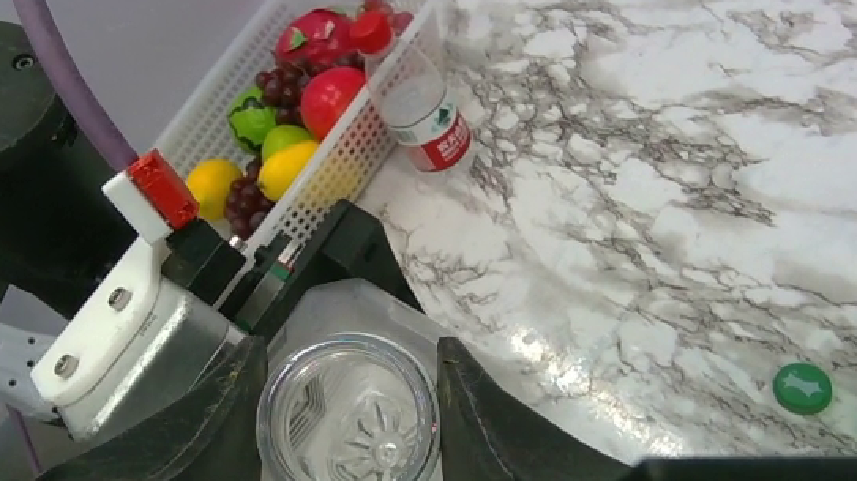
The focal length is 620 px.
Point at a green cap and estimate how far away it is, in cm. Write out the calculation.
Position in the image: (804, 388)
Edges: (802, 363), (802, 413)
Span in pixels = 413 - 363 = 50 px
Real span ≈ 3.0 cm
Depth = focal length · real span / span in pixels = 620 · 3.0 / 50 = 37.2 cm
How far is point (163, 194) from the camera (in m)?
0.146
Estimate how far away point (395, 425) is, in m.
0.130
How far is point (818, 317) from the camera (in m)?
0.391
